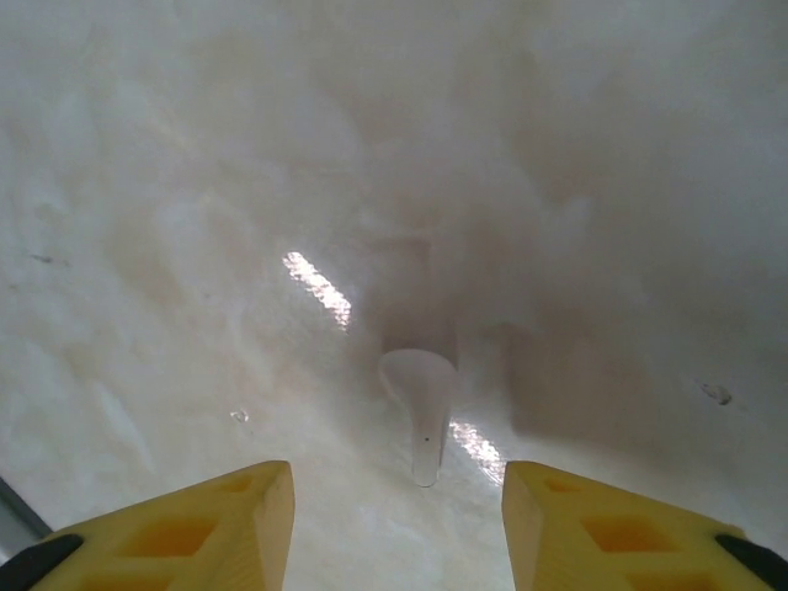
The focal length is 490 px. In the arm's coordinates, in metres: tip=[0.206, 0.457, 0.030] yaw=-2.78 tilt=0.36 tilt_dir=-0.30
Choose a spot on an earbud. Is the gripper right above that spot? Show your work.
Earbud: pixel (419, 405)
Where the gripper would land: (420, 436)
Error right in the picture ≈ 0.000 m
Error up in the picture ≈ 0.008 m
Picture right, in the arm's axes = (cos(yaw), sin(yaw)) = (cos(-2.78), sin(-2.78)) = (-0.935, -0.354)
Picture up, in the arm's axes = (-sin(yaw), cos(yaw)) = (0.354, -0.935)
Move = error right × picture right + error up × picture up = 0.000 × (-0.935, -0.354) + 0.008 × (0.354, -0.935) = (0.003, -0.007) m
New position = tip + move = (0.206, 0.457) + (0.003, -0.007) = (0.209, 0.450) m
Length of the move = √(0.003² + (-0.007)²) = 0.008 m
Lined up (within 0.02 m)? 0.008 < 0.02, so yes
